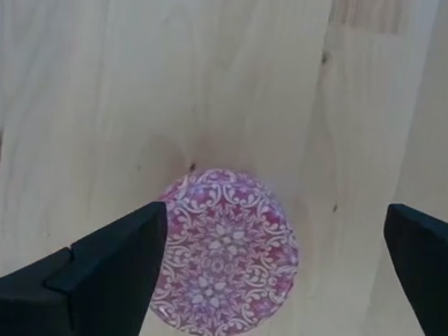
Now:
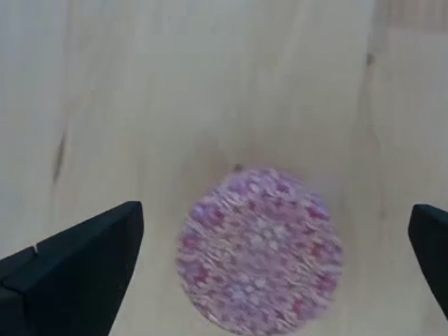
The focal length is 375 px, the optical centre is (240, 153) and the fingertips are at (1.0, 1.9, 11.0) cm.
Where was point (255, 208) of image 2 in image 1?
[214, 215]
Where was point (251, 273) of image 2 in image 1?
[210, 277]
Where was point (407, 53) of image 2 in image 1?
[361, 52]
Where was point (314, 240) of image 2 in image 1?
[271, 244]
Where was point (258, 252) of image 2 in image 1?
[216, 257]
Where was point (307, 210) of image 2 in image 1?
[265, 215]
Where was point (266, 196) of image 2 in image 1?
[224, 203]
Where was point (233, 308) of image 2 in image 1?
[193, 312]
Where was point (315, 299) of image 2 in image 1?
[272, 299]
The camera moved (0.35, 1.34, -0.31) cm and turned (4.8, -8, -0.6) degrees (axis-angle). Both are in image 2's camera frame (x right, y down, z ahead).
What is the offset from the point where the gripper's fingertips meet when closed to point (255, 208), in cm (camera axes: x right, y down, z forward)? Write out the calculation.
Match in image 1: (214, 215)
Lens distortion: small
Without the rotation = (214, 215) rotated by (-4.8, 8, 0.6) degrees = (266, 248)
Parallax in y = 248 - 208 = 40 px
Pixels from centre = 248 - 153 = 95 px
Depth = (focal length · move down - pixels from centre · move ahead) / parallax = (375 · 1.34 - 95 · (-0.31)) / 40 = (502.5 - (-29.45)) / 40 = 531.95 / 40 = 13.3 cm
Right of the camera = (x - centre x) · depth / focal length = (255 - 240) · 13.3 / 375 = 0.5 cm
Down from the camera = (y - centre y) · depth / focal length = (208 - 153) · 13.3 / 375 = 2.0 cm
Offset = (right, down, depth) - fingertips = (0.5, 2.0, 13.3) - (1.0, 1.9, 11.0) = (-0.5, 0.1, 2.3) cm
Between the fingers? no
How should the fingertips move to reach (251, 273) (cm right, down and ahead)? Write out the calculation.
Match in image 1: (210, 277)
Lens distortion: small
Without the rotation = (210, 277) rotated by (-4.8, 8, 0.6) degrees = (261, 313)
Parallax in y = 313 - 273 = 40 px
Pixels from centre = 313 - 153 = 160 px
Depth = (focal length · move down - pixels from centre · move ahead) / parallax = (375 · 1.34 - 160 · (-0.31)) / 40 = (502.5 - (-49.6)) / 40 = 552.1 / 40 = 13.8 cm
Right of the camera = (x - centre x) · depth / focal length = (251 - 240) · 13.8 / 375 = 0.4 cm
Down from the camera = (y - centre y) · depth / focal length = (273 - 153) · 13.8 / 375 = 4.4 cm
Offset = (right, down, depth) - fingertips = (0.4, 4.4, 13.8) - (1.0, 1.9, 11.0) = (-0.6, 2.5, 2.8) cm
Between the fingers? no
